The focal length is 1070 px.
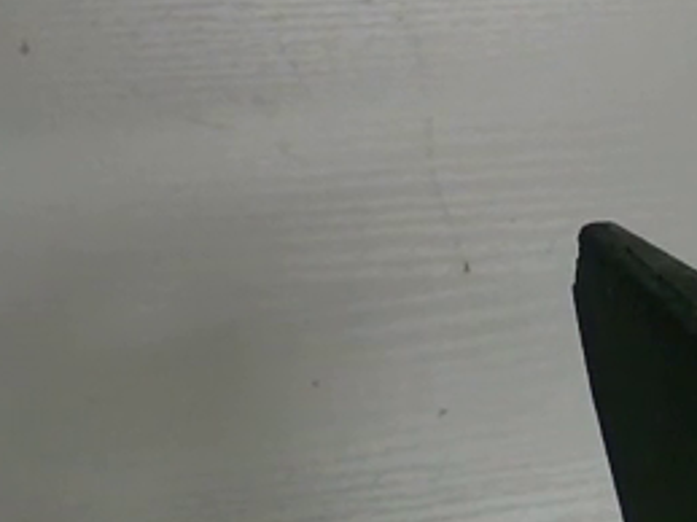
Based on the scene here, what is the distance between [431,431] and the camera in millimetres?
282

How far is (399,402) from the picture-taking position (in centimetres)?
28.0

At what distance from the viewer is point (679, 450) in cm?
11.3

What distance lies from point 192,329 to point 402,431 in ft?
0.197

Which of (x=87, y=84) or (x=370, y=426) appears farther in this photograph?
(x=370, y=426)

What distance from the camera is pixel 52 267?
0.871 feet

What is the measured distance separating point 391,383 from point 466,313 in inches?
1.03

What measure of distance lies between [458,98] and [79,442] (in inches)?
5.09

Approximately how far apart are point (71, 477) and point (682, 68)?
0.188m

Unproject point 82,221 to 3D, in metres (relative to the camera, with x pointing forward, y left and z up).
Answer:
(0.265, 0.067, 0.010)

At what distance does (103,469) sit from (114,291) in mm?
45

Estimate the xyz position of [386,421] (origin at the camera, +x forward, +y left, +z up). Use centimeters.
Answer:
(28.1, -0.9, -4.0)

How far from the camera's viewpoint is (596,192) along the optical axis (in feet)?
0.913

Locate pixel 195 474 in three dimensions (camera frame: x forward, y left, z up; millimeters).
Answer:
(277, 39, -53)

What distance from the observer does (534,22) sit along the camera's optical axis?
27.0 cm

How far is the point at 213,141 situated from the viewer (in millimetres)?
265

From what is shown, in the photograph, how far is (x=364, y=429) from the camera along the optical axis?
280mm

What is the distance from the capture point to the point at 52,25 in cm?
25.6

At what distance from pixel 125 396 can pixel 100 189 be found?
5.3 cm
